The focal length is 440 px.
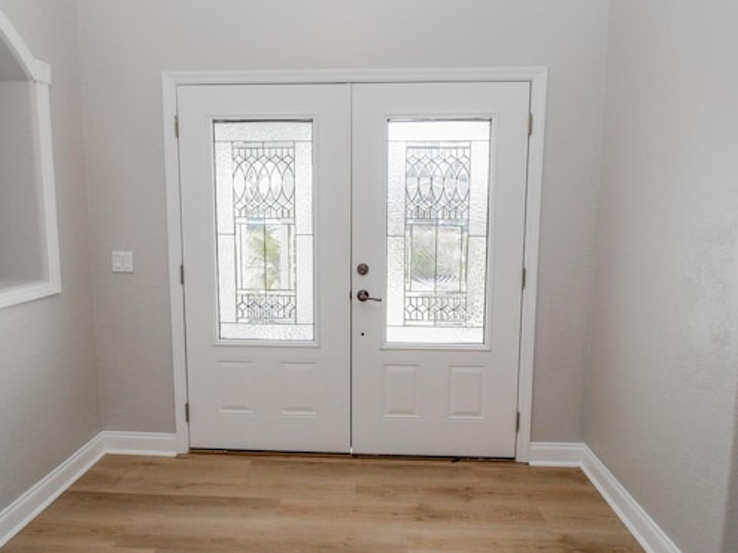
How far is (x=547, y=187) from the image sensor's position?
7.78ft

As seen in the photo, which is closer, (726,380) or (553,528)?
(726,380)

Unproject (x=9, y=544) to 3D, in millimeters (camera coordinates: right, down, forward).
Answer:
(-1541, 1149, 1858)

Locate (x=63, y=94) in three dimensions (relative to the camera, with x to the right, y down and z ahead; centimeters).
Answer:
(-159, -94, 221)

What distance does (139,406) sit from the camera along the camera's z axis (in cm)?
256

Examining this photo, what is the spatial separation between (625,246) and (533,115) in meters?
0.81

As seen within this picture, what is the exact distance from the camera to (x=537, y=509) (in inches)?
85.4

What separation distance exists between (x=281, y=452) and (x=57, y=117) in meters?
2.17

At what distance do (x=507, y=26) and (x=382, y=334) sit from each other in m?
1.75

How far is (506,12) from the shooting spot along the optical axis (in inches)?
88.6

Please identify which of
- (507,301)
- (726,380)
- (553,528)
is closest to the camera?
(726,380)

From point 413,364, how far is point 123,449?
180cm

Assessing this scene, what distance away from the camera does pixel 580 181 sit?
2.37 metres

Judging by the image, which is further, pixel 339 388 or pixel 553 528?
pixel 339 388

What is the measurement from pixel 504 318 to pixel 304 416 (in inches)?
49.7

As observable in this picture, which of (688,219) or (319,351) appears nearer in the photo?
(688,219)

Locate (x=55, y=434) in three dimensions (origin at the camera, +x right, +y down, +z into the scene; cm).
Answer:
(-160, 81, 221)

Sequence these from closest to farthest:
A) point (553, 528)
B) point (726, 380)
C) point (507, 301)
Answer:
point (726, 380) → point (553, 528) → point (507, 301)

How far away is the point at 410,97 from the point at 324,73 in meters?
0.47

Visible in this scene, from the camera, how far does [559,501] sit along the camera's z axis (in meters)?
2.23

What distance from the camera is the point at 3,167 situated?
2.03 metres

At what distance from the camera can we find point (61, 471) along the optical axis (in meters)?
2.23

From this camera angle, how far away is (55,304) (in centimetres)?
219
